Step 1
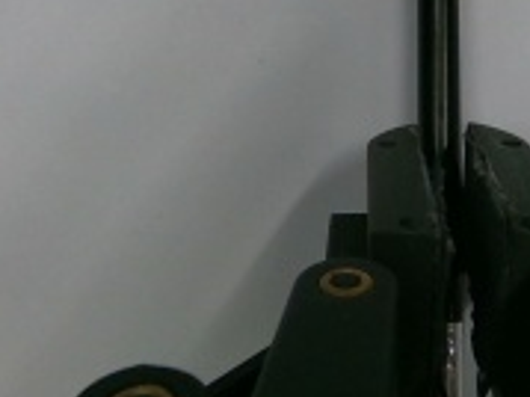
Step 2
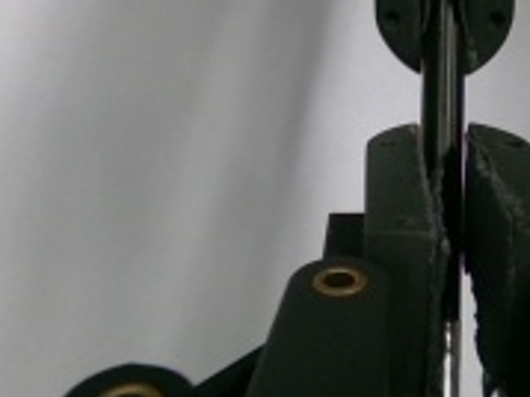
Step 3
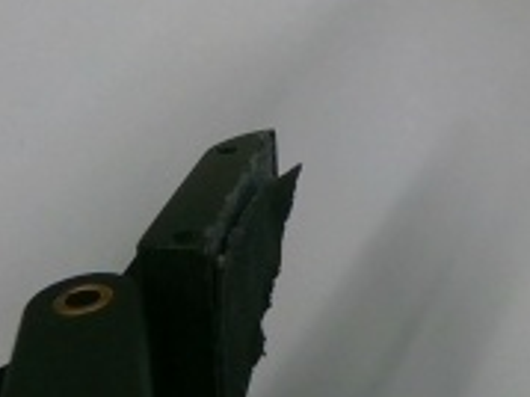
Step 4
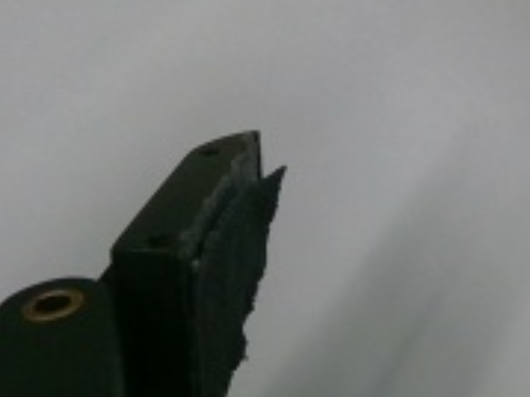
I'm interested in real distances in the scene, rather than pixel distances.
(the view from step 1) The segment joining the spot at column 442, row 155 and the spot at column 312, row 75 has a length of four centimetres.
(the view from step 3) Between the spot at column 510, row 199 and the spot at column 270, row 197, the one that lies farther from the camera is the spot at column 510, row 199.
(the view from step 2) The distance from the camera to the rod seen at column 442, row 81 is nine centimetres.
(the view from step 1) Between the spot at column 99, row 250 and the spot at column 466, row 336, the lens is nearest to the spot at column 466, row 336.
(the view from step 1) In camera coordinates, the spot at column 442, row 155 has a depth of nine centimetres.
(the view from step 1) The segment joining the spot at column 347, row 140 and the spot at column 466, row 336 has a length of four centimetres.
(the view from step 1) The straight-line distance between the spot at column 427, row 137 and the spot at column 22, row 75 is eight centimetres.
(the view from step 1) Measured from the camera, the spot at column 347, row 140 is twelve centimetres away.
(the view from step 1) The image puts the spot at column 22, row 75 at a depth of fourteen centimetres.
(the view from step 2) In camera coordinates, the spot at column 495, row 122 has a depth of twenty-one centimetres.
